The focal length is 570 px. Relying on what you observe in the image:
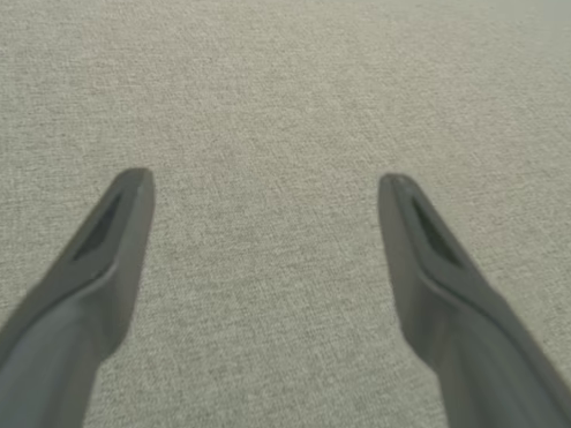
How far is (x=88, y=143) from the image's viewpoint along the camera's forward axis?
0.756ft

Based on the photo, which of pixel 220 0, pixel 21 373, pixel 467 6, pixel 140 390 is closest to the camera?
pixel 21 373

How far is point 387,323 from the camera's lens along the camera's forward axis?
0.701ft

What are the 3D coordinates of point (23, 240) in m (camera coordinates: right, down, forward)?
(-0.091, 0.009, 0.192)

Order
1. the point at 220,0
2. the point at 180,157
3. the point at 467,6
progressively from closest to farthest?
the point at 180,157, the point at 220,0, the point at 467,6

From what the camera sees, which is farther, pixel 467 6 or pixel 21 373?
pixel 467 6

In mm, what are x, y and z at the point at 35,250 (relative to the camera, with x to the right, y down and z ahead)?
(-86, 13, 191)

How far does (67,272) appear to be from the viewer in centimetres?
7.8

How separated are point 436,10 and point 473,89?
13.0 cm

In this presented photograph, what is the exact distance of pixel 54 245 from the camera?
0.195m

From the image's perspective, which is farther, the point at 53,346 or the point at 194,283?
the point at 194,283

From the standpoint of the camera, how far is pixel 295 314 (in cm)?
20.5

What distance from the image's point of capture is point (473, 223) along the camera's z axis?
26.2cm

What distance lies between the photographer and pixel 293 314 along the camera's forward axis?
0.671ft

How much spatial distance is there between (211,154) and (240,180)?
0.063 feet

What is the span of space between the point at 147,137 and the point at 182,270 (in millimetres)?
71

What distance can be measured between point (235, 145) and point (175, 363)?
0.353ft

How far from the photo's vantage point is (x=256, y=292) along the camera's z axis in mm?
206

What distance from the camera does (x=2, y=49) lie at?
260 millimetres

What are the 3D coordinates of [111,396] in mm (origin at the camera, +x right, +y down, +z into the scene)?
(-51, 54, 169)

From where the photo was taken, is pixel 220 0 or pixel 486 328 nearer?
pixel 486 328

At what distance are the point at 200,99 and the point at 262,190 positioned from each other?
0.211 feet
